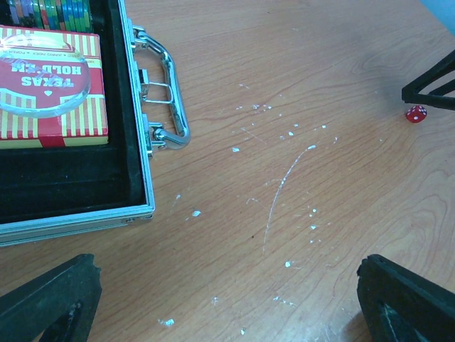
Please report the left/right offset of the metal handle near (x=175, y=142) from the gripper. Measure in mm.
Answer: left 39
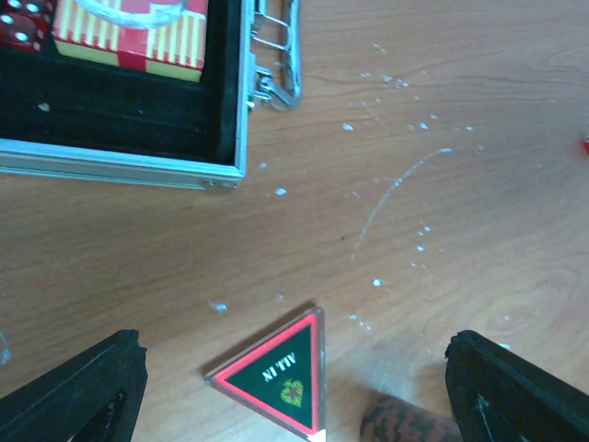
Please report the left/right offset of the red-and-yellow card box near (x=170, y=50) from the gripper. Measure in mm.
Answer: left 62
